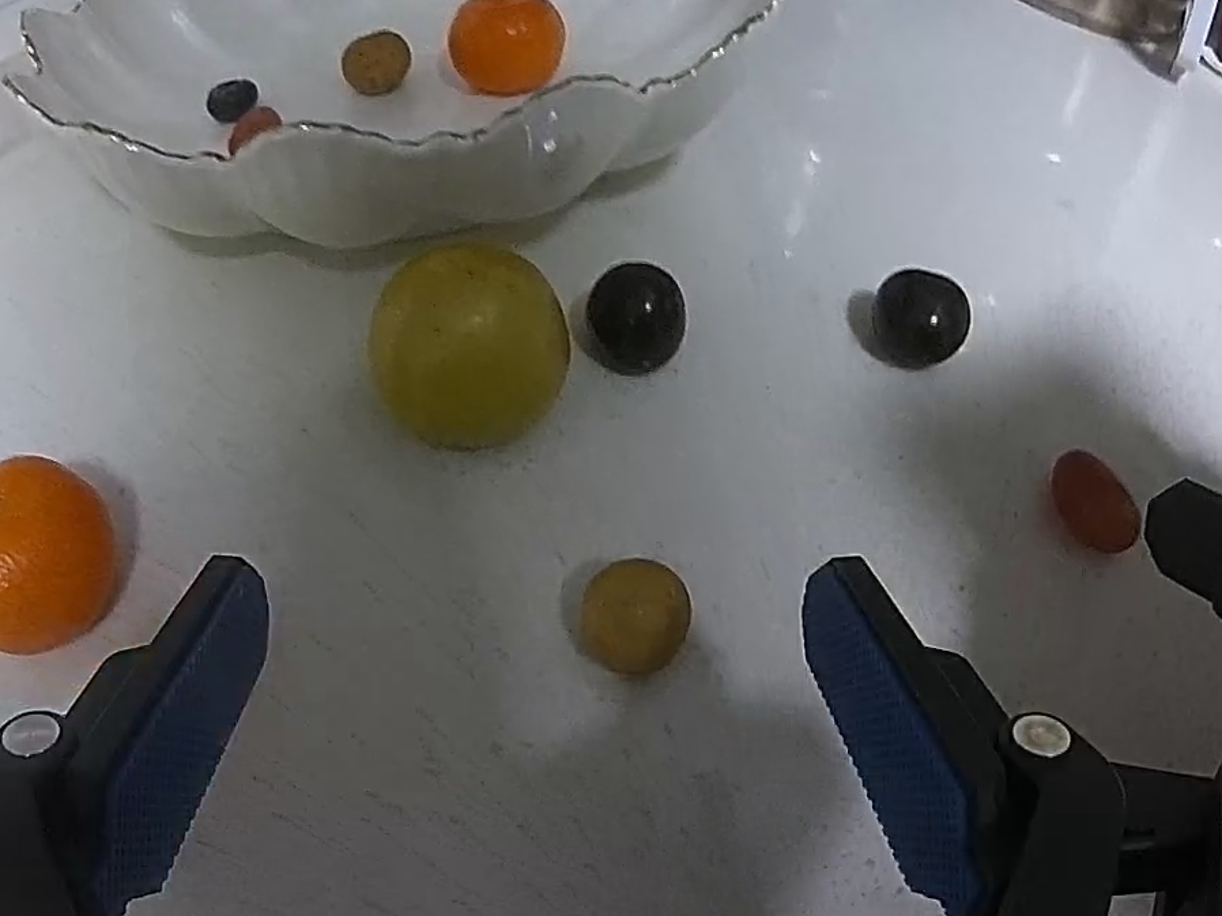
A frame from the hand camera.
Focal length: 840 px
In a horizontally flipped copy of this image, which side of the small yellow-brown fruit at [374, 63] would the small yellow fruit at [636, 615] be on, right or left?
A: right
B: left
B: left
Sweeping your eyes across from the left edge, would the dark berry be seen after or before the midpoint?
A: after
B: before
B: before
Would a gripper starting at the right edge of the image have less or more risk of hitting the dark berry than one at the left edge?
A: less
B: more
A: less
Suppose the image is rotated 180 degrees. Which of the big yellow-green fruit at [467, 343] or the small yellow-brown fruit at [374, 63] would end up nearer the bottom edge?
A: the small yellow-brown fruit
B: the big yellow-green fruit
A: the small yellow-brown fruit
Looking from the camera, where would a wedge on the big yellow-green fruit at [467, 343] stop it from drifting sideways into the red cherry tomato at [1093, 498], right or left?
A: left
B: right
B: right
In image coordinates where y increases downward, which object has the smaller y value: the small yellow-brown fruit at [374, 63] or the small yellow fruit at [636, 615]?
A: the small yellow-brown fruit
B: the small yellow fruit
A: the small yellow-brown fruit
